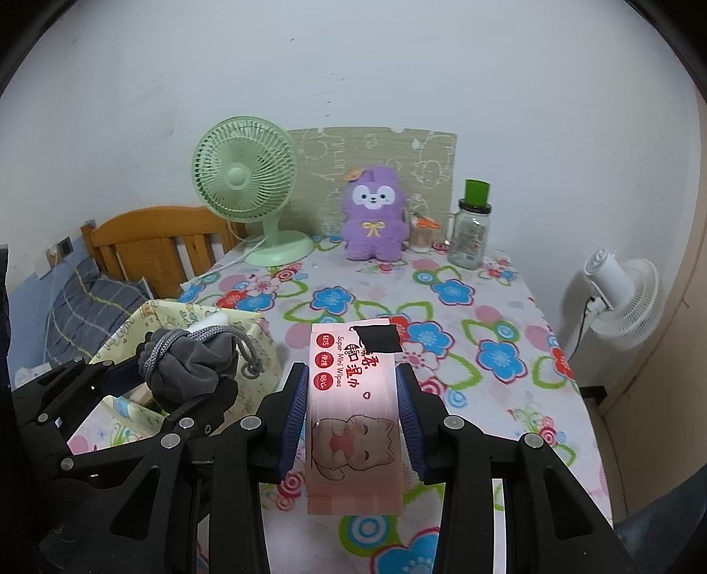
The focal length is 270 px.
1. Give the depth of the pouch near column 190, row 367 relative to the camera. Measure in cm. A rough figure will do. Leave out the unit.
12
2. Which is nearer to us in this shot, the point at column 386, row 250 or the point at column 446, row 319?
point at column 446, row 319
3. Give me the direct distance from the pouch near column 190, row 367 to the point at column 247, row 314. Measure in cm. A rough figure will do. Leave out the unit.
16
